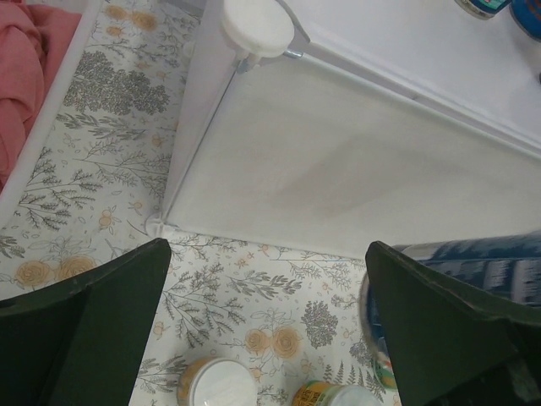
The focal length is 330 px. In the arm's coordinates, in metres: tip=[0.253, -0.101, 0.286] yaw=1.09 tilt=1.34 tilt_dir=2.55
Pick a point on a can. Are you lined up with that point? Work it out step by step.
Can: at (316, 392)
Where the gripper would land if lowered vertically: (164, 315)
Gap right in the image ~ 0.173 m
Gap up in the image ~ -0.081 m
Image right, in the arm's axes = (cos(yaw), sin(yaw)) = (cos(1.09), sin(1.09)) = (0.462, 0.887)
Image up, in the arm's axes = (-sin(yaw), cos(yaw)) = (-0.887, 0.462)
Move = gap right * image right + gap up * image up = 0.173 * (0.462, 0.887) + (-0.081) * (-0.887, 0.462) = (0.152, 0.116) m
New position = tip + move = (0.253, -0.101) + (0.152, 0.116) = (0.405, 0.015) m
Length of the move = sqrt(0.152**2 + 0.116**2) = 0.191 m
Lined up (within 0.02 m)? 0.191 >= 0.02, so no
